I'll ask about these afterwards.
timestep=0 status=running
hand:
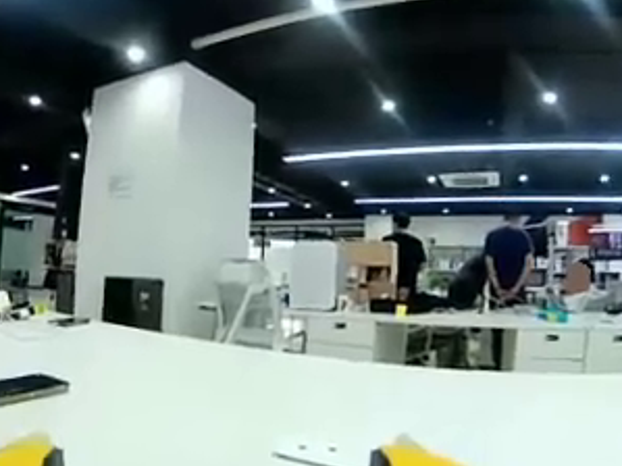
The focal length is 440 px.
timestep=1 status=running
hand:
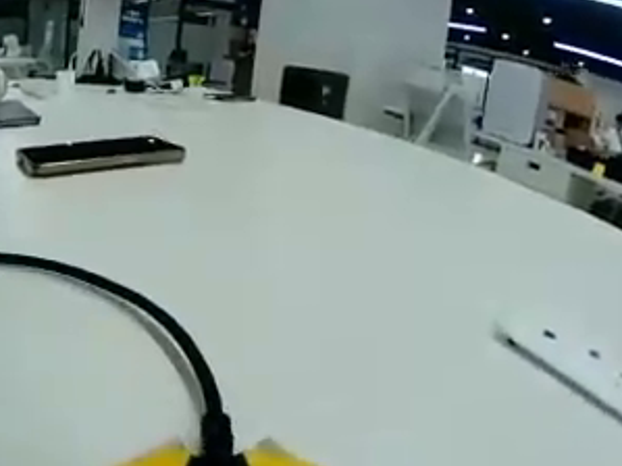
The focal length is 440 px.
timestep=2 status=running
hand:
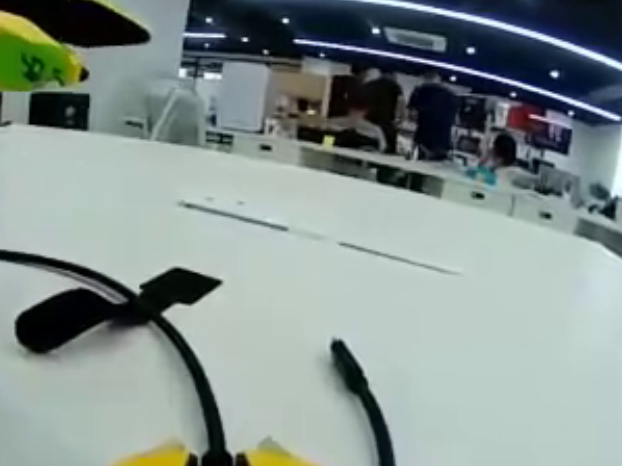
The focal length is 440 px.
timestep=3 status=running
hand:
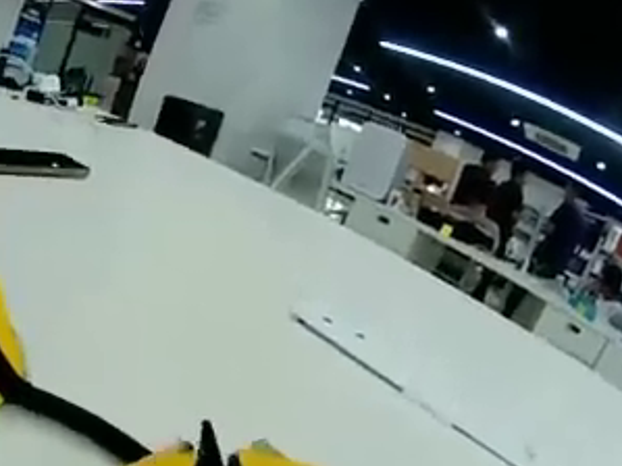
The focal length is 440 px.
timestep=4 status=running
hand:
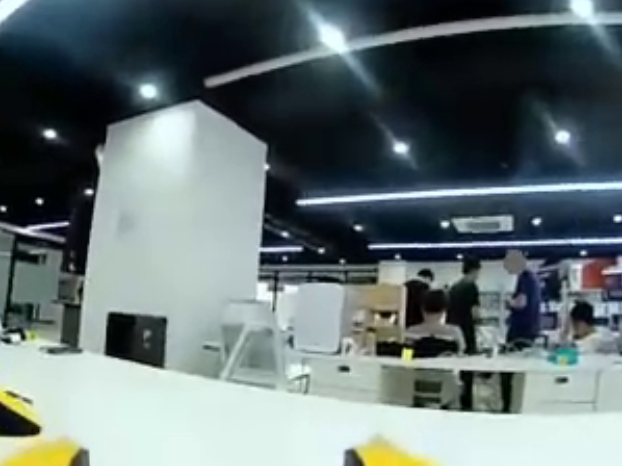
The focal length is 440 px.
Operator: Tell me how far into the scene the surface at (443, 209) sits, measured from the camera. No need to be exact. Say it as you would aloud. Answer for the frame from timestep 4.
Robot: five hundred forty-four centimetres
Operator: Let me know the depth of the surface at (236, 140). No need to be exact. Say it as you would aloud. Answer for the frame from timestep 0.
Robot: three hundred sixty-three centimetres
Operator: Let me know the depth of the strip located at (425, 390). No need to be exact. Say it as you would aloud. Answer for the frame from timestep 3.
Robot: thirty-six centimetres
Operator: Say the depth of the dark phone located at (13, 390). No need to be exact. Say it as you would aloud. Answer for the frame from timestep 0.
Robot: forty-seven centimetres
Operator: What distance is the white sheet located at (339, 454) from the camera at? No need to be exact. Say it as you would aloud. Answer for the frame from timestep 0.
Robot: forty-four centimetres
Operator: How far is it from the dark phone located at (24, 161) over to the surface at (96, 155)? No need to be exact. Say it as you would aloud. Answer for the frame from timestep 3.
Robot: twenty-six centimetres
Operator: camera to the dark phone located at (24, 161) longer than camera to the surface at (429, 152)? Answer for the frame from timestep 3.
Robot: no
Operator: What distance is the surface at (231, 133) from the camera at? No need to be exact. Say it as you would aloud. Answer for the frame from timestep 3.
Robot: two hundred seventy-six centimetres
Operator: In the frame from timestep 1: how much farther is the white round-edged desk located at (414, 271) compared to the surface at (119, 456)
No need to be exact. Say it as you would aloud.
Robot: eighteen centimetres
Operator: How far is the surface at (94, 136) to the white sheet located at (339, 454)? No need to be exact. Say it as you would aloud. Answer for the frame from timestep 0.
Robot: three hundred fifty-five centimetres
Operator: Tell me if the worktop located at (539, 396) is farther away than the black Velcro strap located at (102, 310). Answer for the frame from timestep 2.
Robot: yes
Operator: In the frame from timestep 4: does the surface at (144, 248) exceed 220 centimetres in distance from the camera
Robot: yes
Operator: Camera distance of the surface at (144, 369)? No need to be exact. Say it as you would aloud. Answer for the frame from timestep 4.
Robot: one hundred fifteen centimetres
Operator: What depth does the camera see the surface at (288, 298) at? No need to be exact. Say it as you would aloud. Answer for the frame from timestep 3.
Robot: forty-four centimetres
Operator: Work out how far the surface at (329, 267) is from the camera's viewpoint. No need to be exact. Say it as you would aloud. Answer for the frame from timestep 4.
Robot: five hundred twenty-five centimetres
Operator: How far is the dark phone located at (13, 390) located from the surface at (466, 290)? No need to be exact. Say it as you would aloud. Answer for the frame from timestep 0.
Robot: four hundred twenty-five centimetres
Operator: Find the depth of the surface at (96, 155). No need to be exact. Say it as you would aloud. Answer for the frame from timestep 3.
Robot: sixty-nine centimetres
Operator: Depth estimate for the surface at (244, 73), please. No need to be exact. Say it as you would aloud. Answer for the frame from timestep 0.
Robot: three hundred eighty-six centimetres
